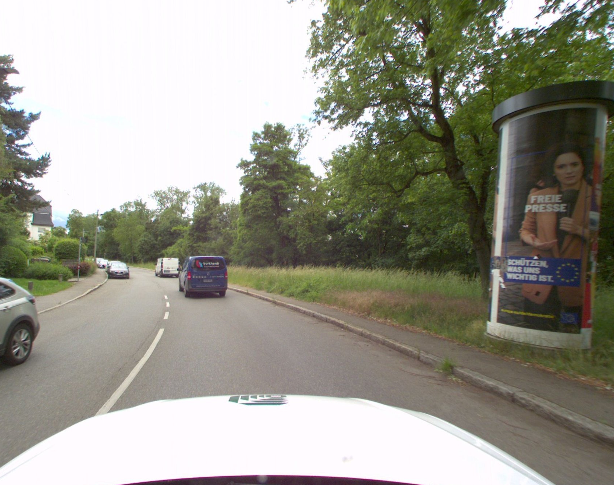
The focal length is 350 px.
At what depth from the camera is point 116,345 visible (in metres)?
6.33

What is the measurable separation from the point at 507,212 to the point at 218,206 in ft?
144

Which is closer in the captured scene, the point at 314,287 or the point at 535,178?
the point at 535,178

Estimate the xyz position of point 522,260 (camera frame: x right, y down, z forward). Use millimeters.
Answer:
(3363, 307, 6244)

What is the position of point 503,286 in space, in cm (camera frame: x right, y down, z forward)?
(320, 75, 645)

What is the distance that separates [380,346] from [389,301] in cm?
327

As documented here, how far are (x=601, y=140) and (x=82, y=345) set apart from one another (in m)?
9.59

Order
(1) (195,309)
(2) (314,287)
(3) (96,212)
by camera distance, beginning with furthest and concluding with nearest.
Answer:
(3) (96,212)
(2) (314,287)
(1) (195,309)

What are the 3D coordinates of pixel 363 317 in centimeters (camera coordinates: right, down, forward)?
(142, 197, 952)

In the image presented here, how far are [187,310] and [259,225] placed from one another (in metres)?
19.5

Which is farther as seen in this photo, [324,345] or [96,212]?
[96,212]

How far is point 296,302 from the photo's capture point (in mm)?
12585

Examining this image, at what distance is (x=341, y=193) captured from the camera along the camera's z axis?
14480 mm

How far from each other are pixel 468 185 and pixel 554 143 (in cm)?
544

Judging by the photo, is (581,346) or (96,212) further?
(96,212)

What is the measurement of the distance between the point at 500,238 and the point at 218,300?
420 inches

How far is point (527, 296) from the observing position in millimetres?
6170

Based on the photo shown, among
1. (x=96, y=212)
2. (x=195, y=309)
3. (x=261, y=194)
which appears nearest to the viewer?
(x=195, y=309)

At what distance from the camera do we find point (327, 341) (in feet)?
22.9

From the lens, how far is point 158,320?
9.26 metres

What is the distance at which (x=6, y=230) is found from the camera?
15713 mm

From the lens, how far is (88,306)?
1245 cm

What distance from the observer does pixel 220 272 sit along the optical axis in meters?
14.8
